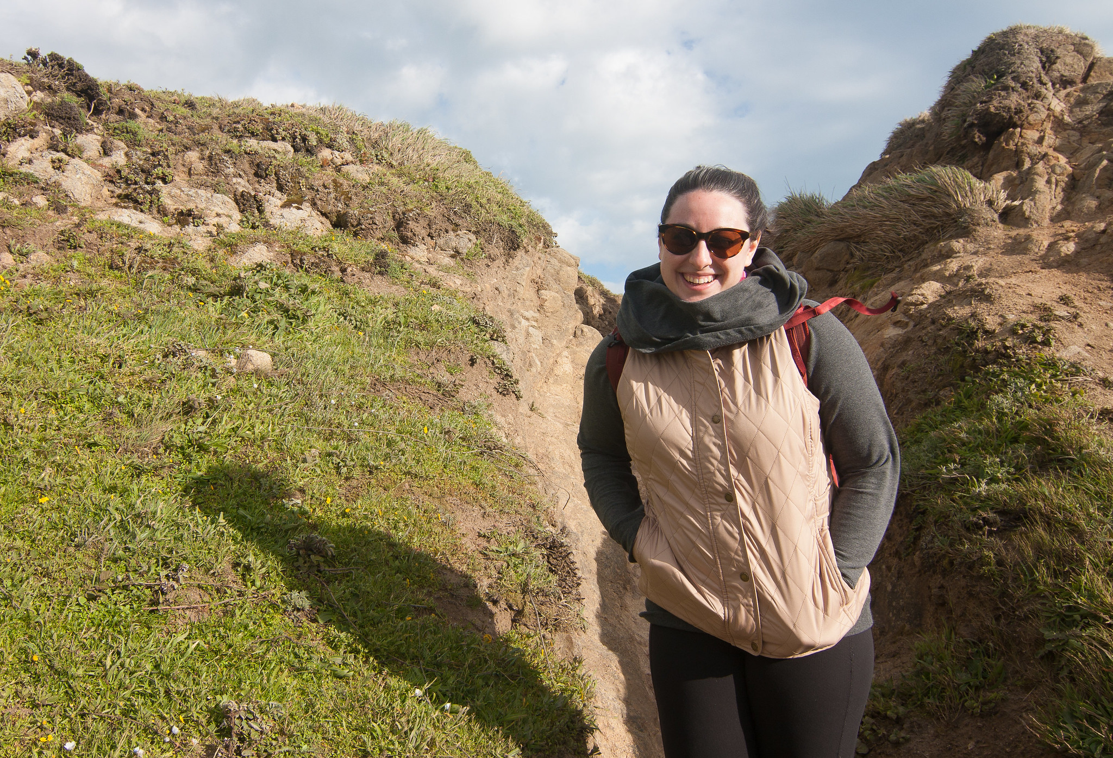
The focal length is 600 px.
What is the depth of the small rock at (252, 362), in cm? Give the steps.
Opposite edges: (236, 363), (272, 364)
Physical size ≈ 29.0 cm
Size in the image = √((272 - 236)² + (364 - 363)²) = 36 px
Depth = focal length · physical size / size in the image = 600 · 29.0 / 36 = 483.3 cm
